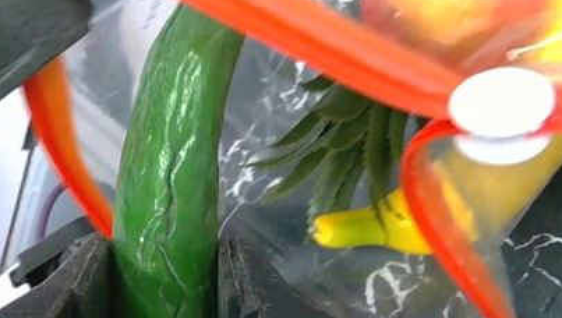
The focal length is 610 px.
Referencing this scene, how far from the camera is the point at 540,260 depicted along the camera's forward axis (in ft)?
1.014

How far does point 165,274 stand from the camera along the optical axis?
123mm

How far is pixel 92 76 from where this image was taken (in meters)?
0.555

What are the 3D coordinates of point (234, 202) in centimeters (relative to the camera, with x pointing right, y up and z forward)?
(-3.4, -3.2, 43.2)

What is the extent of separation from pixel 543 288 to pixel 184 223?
0.240 meters

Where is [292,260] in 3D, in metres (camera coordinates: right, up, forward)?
(0.006, -0.067, 0.402)

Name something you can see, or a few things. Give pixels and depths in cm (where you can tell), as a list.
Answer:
- yellow banana [368, 229]: 24.4 cm
- long green vegetable [173, 161]: 12.2 cm
- white slider [501, 106]

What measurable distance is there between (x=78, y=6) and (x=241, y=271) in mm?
63

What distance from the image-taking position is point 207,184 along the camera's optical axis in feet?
0.412

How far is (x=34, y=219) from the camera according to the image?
2.061 ft

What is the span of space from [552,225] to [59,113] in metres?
0.250

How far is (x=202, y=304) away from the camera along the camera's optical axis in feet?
0.420

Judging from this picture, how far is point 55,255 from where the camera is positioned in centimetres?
33.5

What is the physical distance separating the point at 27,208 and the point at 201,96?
588 millimetres

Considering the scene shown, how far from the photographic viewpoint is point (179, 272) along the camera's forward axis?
0.124 m
